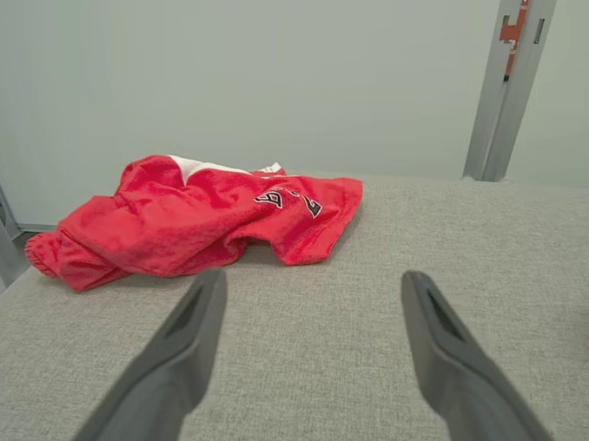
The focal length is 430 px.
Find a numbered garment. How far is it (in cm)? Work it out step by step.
Position in the image: (179, 202)
Edge pixels: (56, 230), (361, 194)
Size in pixels = sqrt((361 - 56)^2 + (230 - 194)^2) = 307 px
Physical size ≈ 24.1 cm
Depth = focal length * physical size / size in pixels = 430 * 24.1 / 307 = 33.8 cm
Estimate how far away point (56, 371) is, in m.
0.254
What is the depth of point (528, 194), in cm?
43.1
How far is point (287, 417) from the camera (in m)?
0.224
